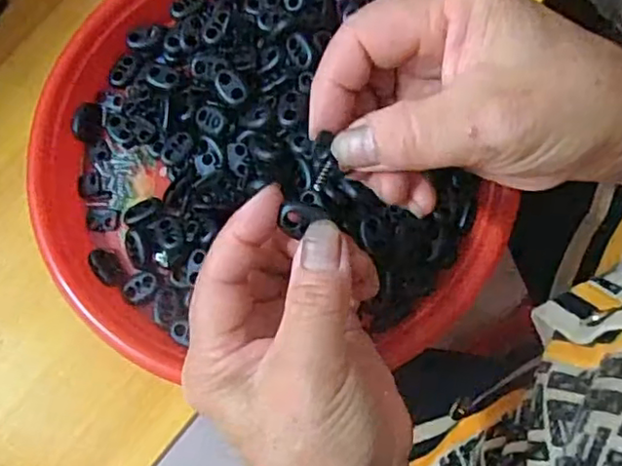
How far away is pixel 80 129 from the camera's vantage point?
326 mm

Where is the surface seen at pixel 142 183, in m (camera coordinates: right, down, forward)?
(-0.090, -0.026, 0.328)

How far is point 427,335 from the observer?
28.3 centimetres

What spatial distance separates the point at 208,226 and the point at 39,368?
11.5cm

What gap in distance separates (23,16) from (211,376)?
0.262m

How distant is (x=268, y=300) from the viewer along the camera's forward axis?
250 millimetres

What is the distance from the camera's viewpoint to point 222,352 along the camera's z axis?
8.70 inches

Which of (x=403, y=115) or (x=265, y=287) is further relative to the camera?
(x=265, y=287)

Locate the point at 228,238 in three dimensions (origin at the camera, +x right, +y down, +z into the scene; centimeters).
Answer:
(-3.0, 0.2, 22.1)

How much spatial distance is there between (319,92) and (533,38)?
0.233 feet

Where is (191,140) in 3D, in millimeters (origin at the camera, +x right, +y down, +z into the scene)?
(-62, -48, 321)

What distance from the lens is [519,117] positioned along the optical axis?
0.198 metres

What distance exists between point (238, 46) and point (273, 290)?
142mm

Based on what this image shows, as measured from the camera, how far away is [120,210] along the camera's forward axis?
0.324 metres

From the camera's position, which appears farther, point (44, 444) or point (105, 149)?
point (105, 149)

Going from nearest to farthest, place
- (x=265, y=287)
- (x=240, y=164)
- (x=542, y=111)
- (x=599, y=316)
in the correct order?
1. (x=542, y=111)
2. (x=265, y=287)
3. (x=599, y=316)
4. (x=240, y=164)

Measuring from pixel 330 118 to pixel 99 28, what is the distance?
0.552ft

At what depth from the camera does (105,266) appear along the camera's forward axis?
1.017 ft

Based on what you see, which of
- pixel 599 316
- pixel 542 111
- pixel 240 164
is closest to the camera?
pixel 542 111

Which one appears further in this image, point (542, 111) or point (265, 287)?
point (265, 287)

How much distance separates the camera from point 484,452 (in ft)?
1.148

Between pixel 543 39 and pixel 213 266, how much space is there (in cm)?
13.2

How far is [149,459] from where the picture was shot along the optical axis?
0.295 m
